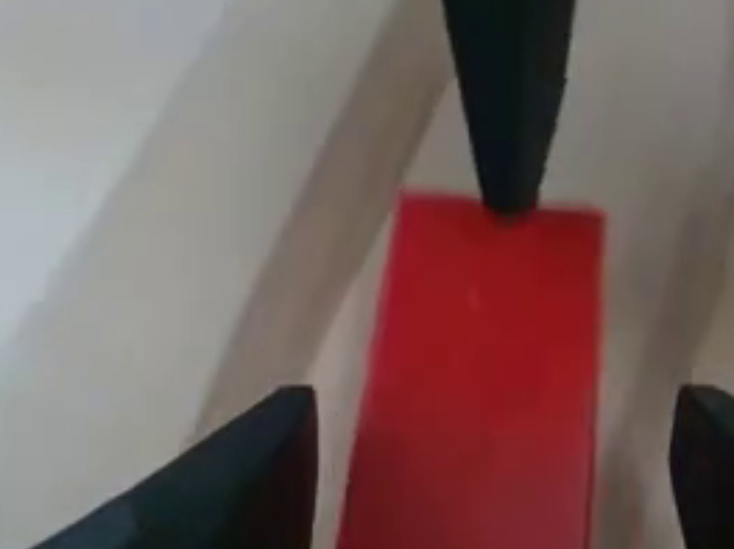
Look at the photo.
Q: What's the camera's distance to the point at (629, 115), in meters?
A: about 0.152 m
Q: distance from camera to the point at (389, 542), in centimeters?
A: about 10.3 cm
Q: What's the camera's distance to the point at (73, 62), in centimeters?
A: about 16.7 cm
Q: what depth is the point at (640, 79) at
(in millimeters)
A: about 155 mm
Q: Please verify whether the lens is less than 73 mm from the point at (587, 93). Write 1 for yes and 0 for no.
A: 0
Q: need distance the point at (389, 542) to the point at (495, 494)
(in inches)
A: about 0.5 in
